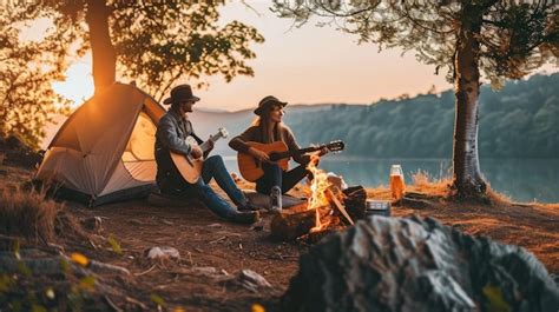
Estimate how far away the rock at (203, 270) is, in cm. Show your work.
Opposite edges: (192, 270), (216, 270)
True size ≈ 18.4 cm
Size in pixels = 216 - 192 = 24 px
Focal length ≈ 640 px
Distance from the camera = focal length × true size / size in pixels = 640 × 18.4 / 24 = 490.7 cm
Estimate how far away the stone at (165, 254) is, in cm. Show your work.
Opposite edges: (146, 253), (180, 255)
True size ≈ 27.8 cm
Size in pixels = √((180 - 146)² + (255 - 253)²) = 34 px
Distance from the camera = focal length × true size / size in pixels = 640 × 27.8 / 34 = 523.3 cm
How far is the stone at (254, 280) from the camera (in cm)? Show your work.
Opposite edges: (239, 271), (270, 288)
True size ≈ 24.8 cm
Size in pixels = √((270 - 239)² + (288 - 271)²) = 35 px
Distance from the camera = focal length × true size / size in pixels = 640 × 24.8 / 35 = 453.5 cm
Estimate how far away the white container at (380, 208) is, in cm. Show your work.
Opposite edges: (365, 207), (391, 208)
True size ≈ 28.0 cm
Size in pixels = √((391 - 365)² + (208 - 207)²) = 26 px
Distance from the camera = focal length × true size / size in pixels = 640 × 28.0 / 26 = 689.2 cm
